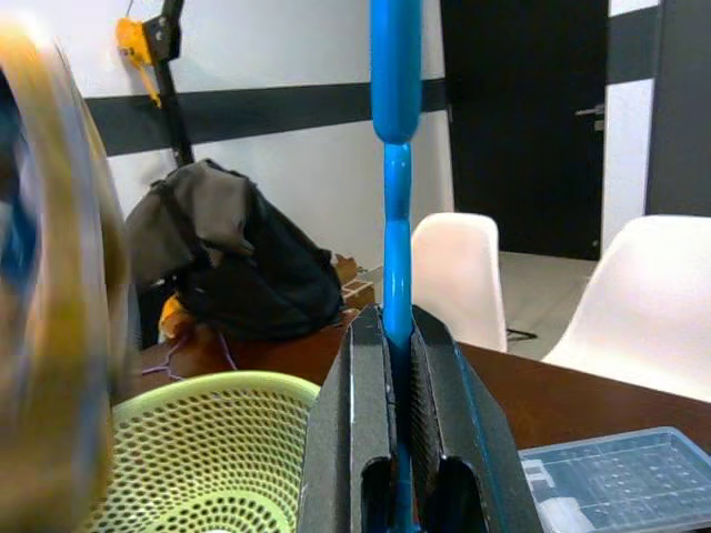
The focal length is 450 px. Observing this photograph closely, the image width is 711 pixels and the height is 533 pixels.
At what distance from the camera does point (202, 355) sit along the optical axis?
78.7cm

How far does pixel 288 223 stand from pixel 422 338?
737mm

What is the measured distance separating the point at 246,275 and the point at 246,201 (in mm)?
130

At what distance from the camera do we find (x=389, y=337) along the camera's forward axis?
90mm

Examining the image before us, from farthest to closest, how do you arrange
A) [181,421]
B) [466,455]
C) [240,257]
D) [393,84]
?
[240,257], [181,421], [393,84], [466,455]

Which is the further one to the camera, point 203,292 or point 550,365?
point 203,292

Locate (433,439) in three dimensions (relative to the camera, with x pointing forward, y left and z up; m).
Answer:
(0.069, -0.012, -0.028)

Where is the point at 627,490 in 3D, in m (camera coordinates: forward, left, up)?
(0.350, -0.212, -0.181)

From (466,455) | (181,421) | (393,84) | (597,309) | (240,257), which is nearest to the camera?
(466,455)

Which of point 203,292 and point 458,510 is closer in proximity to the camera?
point 458,510

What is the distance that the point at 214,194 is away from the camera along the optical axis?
676 mm

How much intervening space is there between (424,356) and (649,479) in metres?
0.39

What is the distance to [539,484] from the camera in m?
0.36

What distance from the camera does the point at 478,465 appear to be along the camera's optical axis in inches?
2.49

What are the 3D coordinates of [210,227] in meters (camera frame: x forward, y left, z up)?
(0.673, 0.216, 0.048)

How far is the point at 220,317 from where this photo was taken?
786 mm

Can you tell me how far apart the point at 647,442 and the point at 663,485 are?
0.05 meters

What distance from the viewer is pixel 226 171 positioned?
0.69m

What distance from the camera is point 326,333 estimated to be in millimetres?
794

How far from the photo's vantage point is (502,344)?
953mm

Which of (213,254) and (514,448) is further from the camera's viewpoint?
(213,254)

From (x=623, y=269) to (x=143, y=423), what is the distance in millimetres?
967

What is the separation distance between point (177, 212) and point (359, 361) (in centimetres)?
74.3
